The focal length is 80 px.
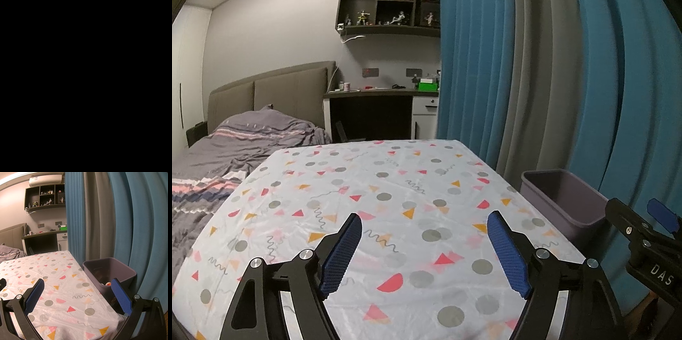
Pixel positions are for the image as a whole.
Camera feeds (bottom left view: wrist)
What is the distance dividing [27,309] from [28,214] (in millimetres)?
2175

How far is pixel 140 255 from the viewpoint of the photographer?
327mm

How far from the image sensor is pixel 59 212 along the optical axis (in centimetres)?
181.4

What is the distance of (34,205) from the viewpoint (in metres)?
1.393

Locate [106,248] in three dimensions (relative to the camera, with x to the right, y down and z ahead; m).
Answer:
(0.161, -0.051, 0.562)

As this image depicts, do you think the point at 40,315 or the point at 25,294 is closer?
the point at 25,294

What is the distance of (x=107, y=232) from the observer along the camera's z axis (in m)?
0.517

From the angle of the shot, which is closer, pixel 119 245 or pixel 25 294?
pixel 25 294

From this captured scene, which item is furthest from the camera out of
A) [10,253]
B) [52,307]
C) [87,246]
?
[10,253]

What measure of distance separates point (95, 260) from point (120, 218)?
0.974 ft

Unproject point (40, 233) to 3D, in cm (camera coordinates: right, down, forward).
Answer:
(-84.7, -45.2, 140.5)

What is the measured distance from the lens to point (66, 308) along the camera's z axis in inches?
9.06

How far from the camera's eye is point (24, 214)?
1.446 metres

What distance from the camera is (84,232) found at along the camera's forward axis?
2.363ft

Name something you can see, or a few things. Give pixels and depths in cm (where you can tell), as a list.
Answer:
- purple bin (109, 271): 55.3 cm
- dark counter (46, 232): 138.4 cm
- air conditioner (45, 180)
- white cloth (56, 276): 40.2 cm

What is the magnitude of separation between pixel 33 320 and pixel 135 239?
537mm

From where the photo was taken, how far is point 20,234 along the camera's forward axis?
1372 mm

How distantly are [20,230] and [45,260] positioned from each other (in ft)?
4.954
